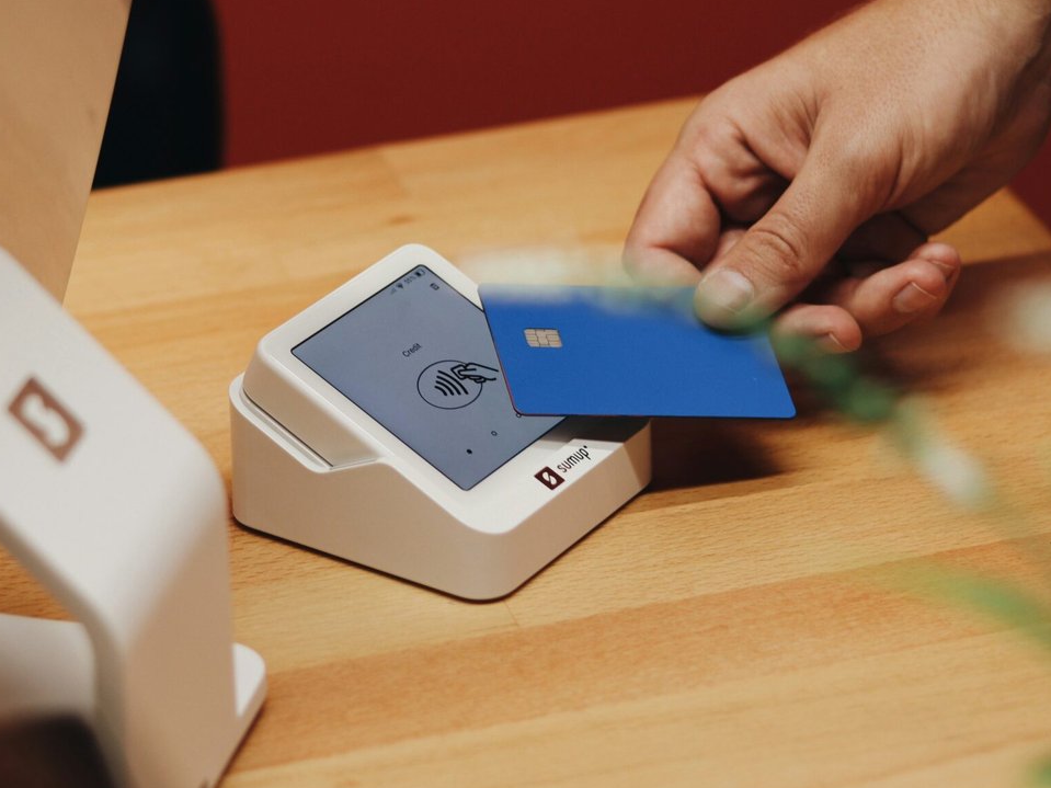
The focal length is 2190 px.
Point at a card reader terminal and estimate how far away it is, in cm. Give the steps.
Pixel: (417, 438)
Opposite edges: (248, 368), (605, 515)
Span in pixels = sqrt((605 - 248)**2 + (515 - 368)**2) = 386 px
True span ~ 10.0 cm
Distance = focal length * true span / span in pixels = 2190 * 10.0 / 386 = 56.7 cm
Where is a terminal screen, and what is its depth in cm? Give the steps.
Pixel: (426, 375)
Opposite edges: (350, 311), (517, 452)
Span in pixels = sqrt((517 - 350)**2 + (452 - 311)**2) = 219 px
True span ~ 5.8 cm
Distance = focal length * true span / span in pixels = 2190 * 5.8 / 219 = 58.0 cm
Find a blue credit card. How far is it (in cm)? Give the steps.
Pixel: (628, 355)
Opposite edges: (488, 328), (786, 387)
Span in pixels = sqrt((786 - 488)**2 + (387 - 328)**2) = 304 px
True span ~ 8.2 cm
Distance = focal length * true span / span in pixels = 2190 * 8.2 / 304 = 59.1 cm
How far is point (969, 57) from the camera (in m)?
0.659
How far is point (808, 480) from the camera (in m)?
0.594
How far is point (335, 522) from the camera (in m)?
0.568
